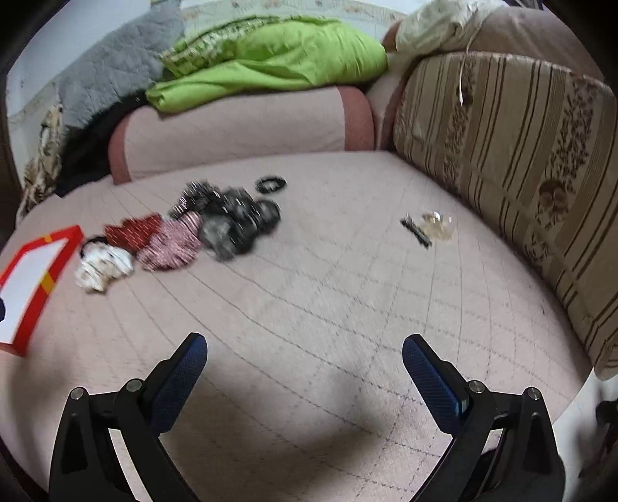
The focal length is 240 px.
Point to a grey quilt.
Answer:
(112, 73)

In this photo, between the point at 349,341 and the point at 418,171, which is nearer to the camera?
the point at 349,341

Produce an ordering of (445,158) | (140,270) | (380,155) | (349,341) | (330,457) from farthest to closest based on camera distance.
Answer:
(380,155) → (445,158) → (140,270) → (349,341) → (330,457)

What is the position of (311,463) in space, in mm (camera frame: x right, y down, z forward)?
(4, 127, 115)

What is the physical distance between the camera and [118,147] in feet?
1.51

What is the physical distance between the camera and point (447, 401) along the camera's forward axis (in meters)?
0.06

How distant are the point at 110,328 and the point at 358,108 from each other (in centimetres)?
72.6

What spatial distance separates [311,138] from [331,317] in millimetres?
527

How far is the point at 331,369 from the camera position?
0.550ft

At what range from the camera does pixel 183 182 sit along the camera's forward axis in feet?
1.42

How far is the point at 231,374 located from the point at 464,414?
0.16 metres

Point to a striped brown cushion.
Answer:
[521,162]

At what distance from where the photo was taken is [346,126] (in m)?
0.56

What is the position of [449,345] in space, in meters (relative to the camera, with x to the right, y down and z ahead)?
(0.126, 0.069, 0.171)

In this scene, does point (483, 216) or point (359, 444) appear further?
point (483, 216)

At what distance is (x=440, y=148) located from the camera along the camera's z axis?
16.21 inches

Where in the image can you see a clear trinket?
(429,228)

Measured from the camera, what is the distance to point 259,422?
137mm

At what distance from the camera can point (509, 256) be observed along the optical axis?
0.854ft

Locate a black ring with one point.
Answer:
(271, 183)

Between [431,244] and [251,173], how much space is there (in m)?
0.36
